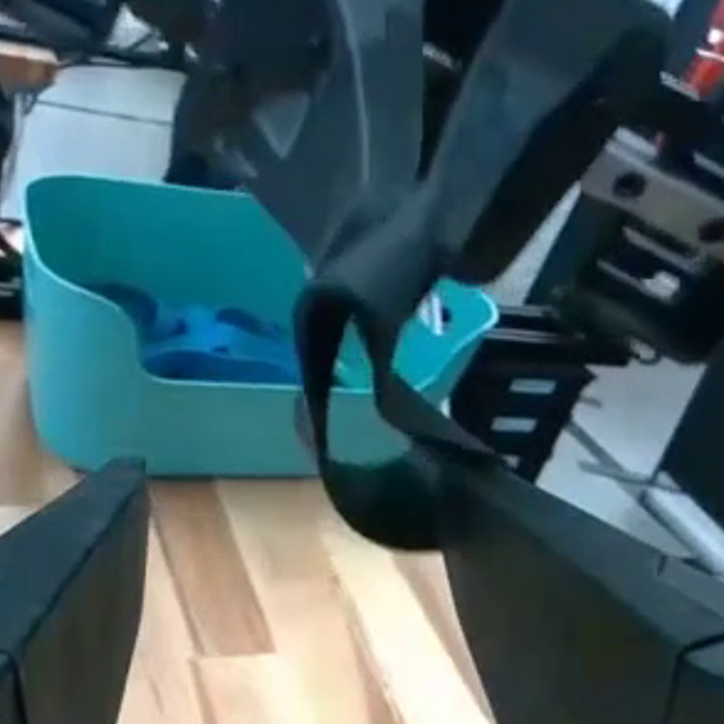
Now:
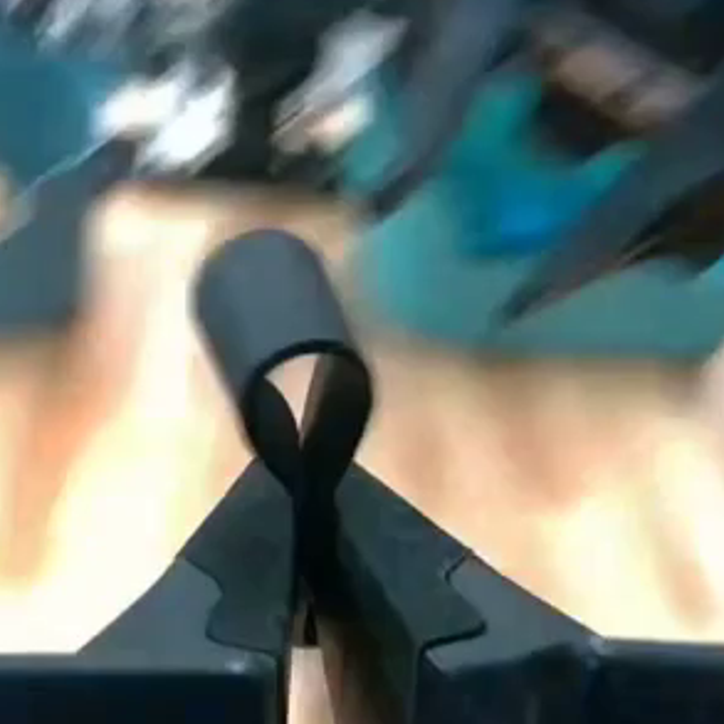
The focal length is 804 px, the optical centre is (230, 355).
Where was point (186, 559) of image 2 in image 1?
on the gripper
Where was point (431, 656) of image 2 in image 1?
on the gripper
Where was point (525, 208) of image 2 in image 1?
[213, 323]
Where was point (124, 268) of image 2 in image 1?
out of view
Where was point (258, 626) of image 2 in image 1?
on the gripper
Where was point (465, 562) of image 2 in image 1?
on the gripper
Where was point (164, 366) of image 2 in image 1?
out of view
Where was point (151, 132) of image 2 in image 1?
out of view
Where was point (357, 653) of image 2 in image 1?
on the gripper
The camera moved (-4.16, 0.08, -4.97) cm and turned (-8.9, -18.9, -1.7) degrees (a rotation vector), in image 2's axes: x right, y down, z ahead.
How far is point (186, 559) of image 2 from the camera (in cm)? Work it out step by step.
Match in image 1: it moves with the camera, so can't triangulate
Depth by eye: about 7.4 cm
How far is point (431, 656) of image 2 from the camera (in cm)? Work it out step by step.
Match in image 1: it moves with the camera, so can't triangulate
Depth by eye: about 5.8 cm
